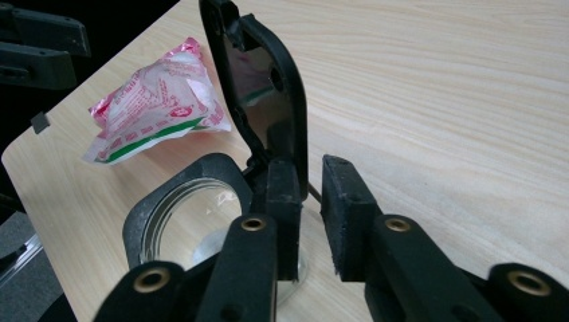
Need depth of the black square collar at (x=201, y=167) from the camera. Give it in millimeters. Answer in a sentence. The black square collar at (x=201, y=167) has a depth from the camera of 165 millimetres.
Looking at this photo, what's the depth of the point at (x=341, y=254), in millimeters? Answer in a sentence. The range from the camera to the point at (x=341, y=254) is 79 millimetres.
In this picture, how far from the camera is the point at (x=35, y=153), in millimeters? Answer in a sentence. Measured from the camera, the point at (x=35, y=153) is 378 millimetres away.
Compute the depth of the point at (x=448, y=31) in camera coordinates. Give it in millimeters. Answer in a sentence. The camera's distance to the point at (x=448, y=31) comes out to 277 millimetres.
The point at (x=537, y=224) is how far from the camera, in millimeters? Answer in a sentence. Along the camera's viewing axis, the point at (x=537, y=224) is 174 millimetres out.
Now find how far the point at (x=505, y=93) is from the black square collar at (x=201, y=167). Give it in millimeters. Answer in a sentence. The Euclidean distance from the black square collar at (x=201, y=167) to the point at (x=505, y=93) measures 234 millimetres.
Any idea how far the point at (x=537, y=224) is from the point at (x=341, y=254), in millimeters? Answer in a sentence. The real-world distance between the point at (x=537, y=224) and the point at (x=341, y=254) is approximately 167 millimetres.
